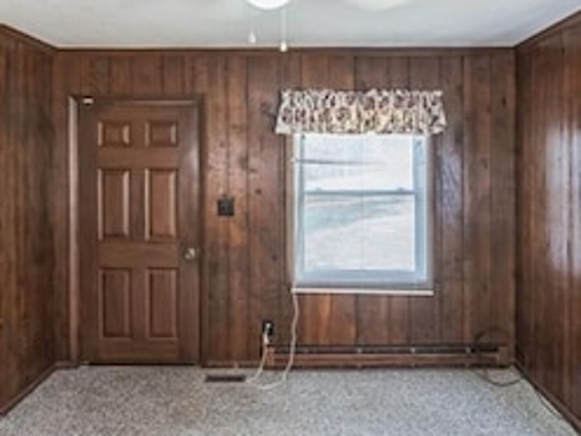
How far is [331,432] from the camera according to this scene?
154 inches

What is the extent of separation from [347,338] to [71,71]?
113 inches

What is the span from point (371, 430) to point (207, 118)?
2443mm

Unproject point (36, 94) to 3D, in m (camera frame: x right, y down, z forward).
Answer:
(-1.78, -0.88, 4.63)

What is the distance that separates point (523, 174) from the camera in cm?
477

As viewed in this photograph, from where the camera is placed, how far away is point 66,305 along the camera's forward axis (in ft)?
16.5

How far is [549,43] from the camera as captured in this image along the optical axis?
163 inches

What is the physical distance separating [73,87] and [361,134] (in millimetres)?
2169

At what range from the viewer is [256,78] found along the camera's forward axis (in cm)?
487

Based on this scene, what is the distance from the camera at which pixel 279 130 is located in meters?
4.84

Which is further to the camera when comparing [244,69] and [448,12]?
[244,69]

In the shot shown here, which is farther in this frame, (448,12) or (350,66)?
(350,66)

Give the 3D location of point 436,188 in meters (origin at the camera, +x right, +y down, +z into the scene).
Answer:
(1.10, -0.24, 4.96)

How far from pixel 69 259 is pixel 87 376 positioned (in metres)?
0.85

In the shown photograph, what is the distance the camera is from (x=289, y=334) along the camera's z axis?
5.08 meters

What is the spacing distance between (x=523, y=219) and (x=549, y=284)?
64 cm

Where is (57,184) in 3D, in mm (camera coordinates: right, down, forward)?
(-1715, -268, 4930)

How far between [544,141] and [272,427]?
250 centimetres

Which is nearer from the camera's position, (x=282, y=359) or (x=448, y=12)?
(x=448, y=12)

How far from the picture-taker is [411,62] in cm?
485

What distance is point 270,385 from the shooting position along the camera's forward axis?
15.4 feet
